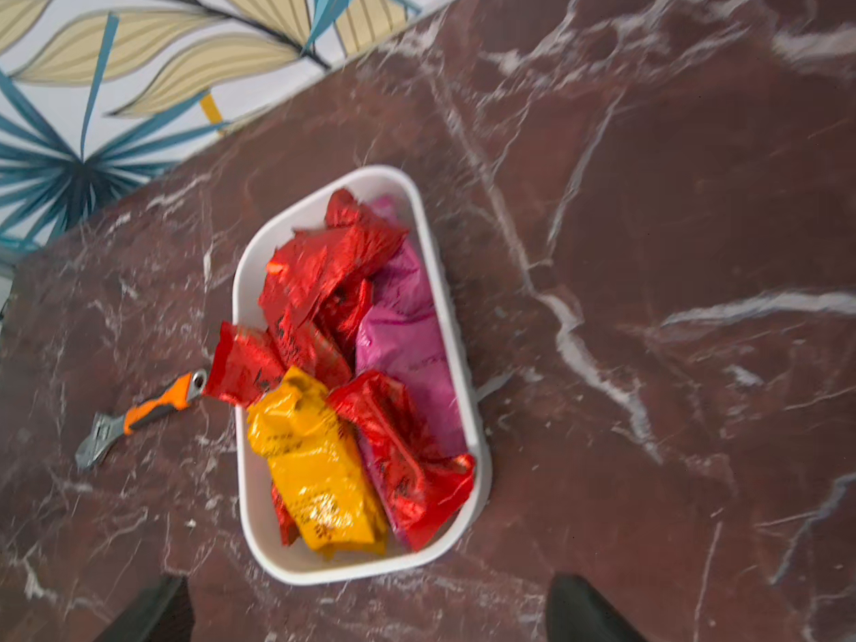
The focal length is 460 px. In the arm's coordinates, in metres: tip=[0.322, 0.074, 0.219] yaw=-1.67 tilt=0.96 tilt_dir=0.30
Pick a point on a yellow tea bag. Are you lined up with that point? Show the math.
Yellow tea bag: at (301, 436)
Where the gripper would land if it went straight down: (546, 564)
Offset right in the image: about -0.110 m
Offset up in the image: about 0.062 m
Image right, in the arm's axes = (cos(yaw), sin(yaw)) = (cos(-1.67), sin(-1.67)) = (-0.099, -0.995)
Image up, in the arm's axes = (-sin(yaw), cos(yaw)) = (0.995, -0.099)
Move = offset right * image right + offset up * image up = -0.110 * (-0.099, -0.995) + 0.062 * (0.995, -0.099) = (0.073, 0.103) m
Goal = tip + move = (0.322, 0.074) + (0.073, 0.103) = (0.395, 0.177) m
Length of the move = sqrt(0.073^2 + 0.103^2) = 0.126 m
Lined up (within 0.02 m)? 0.126 >= 0.02, so no
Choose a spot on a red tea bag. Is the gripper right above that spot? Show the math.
Red tea bag: at (424, 482)
Where the gripper would land if it went straight down: (546, 564)
Offset right in the image: about -0.037 m
Offset up in the image: about 0.036 m
Image right, in the arm's axes = (cos(yaw), sin(yaw)) = (cos(-1.67), sin(-1.67)) = (-0.099, -0.995)
Image up, in the arm's axes = (-sin(yaw), cos(yaw)) = (0.995, -0.099)
Move = offset right * image right + offset up * image up = -0.037 * (-0.099, -0.995) + 0.036 * (0.995, -0.099) = (0.039, 0.033) m
Goal = tip + move = (0.322, 0.074) + (0.039, 0.033) = (0.361, 0.107) m
Length of the move = sqrt(0.039^2 + 0.033^2) = 0.051 m
Lined up (within 0.02 m)? 0.051 >= 0.02, so no
